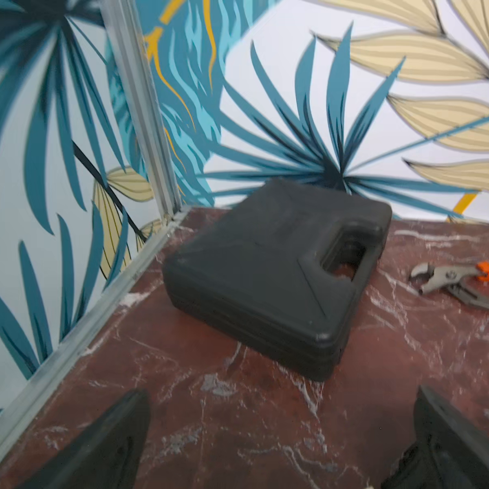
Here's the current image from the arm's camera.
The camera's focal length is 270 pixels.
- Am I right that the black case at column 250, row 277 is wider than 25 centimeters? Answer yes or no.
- No
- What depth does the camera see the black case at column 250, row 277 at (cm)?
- Roughly 25.2 centimeters
